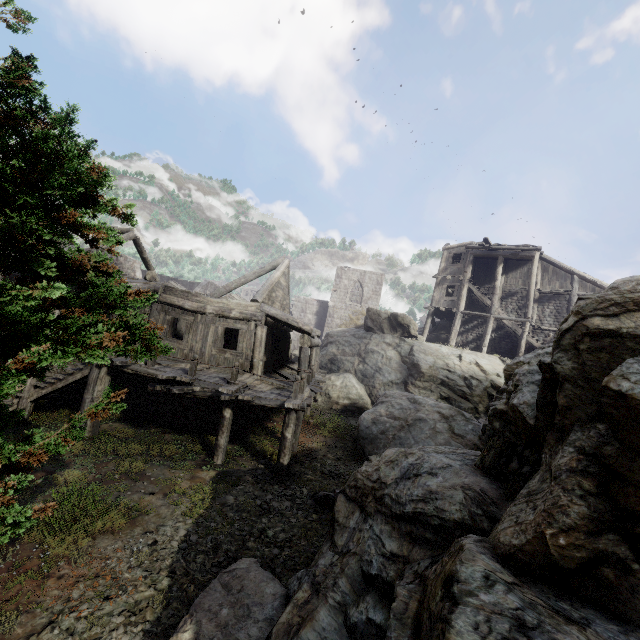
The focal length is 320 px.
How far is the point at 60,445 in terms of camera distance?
431 cm

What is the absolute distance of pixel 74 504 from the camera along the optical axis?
6965 millimetres

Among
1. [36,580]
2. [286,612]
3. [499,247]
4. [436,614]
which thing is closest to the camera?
[436,614]

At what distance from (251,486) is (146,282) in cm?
898

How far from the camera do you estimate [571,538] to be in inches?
110

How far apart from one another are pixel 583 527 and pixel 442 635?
155cm

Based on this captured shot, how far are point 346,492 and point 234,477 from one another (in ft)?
16.3

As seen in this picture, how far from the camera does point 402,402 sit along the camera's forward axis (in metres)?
14.5

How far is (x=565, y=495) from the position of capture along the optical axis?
304 cm

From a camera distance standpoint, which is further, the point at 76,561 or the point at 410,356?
the point at 410,356

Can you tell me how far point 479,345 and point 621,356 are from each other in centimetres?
2548

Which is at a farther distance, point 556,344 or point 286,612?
point 286,612

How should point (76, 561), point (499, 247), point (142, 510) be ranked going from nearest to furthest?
1. point (76, 561)
2. point (142, 510)
3. point (499, 247)

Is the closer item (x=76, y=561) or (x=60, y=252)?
(x=60, y=252)

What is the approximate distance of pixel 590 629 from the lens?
2342mm

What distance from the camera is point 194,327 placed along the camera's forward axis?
13.8 meters

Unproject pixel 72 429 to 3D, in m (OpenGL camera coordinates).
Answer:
(-3.55, -1.57, -4.59)

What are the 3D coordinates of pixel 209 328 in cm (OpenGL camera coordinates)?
(-472, -36, -1367)

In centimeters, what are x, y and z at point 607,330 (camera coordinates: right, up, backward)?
(309, -11, -344)

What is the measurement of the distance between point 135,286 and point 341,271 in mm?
29714

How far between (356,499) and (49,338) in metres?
5.54

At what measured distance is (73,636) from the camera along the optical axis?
15.5ft

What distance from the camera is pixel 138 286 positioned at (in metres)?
12.4
